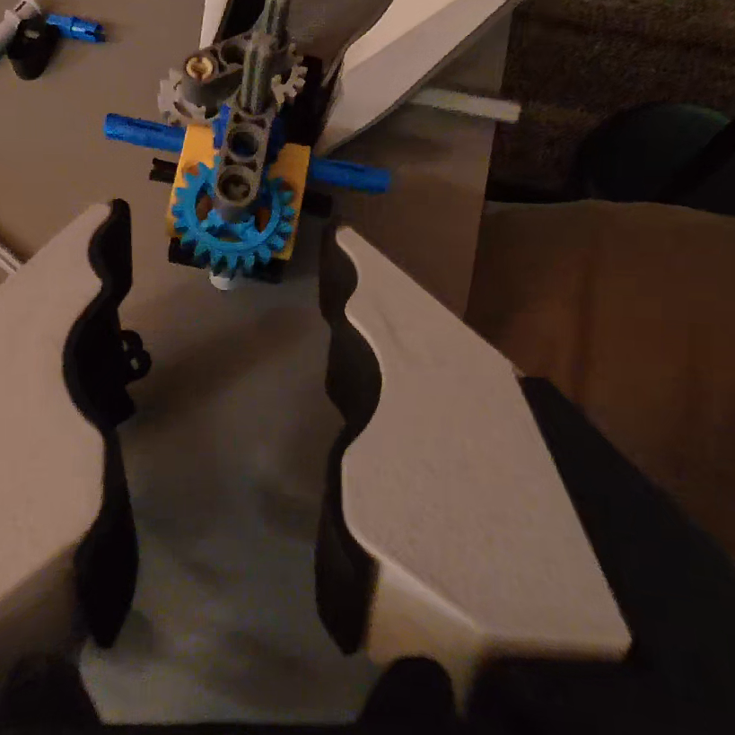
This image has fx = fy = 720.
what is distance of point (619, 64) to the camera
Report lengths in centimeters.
104.9
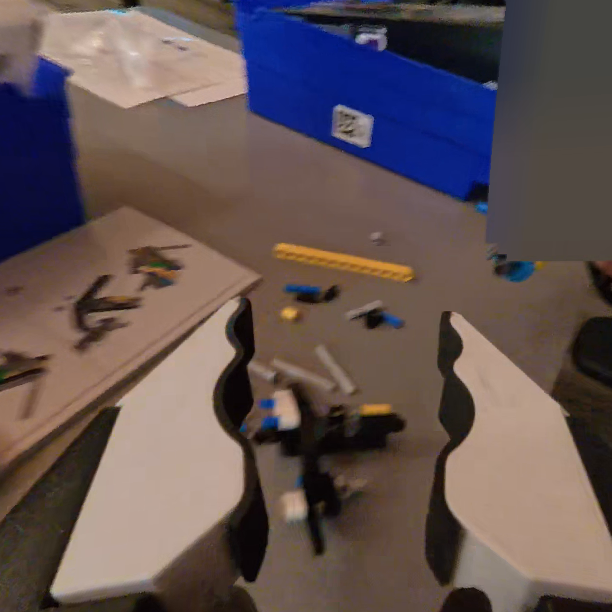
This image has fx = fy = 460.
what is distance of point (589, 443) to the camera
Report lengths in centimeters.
7.7
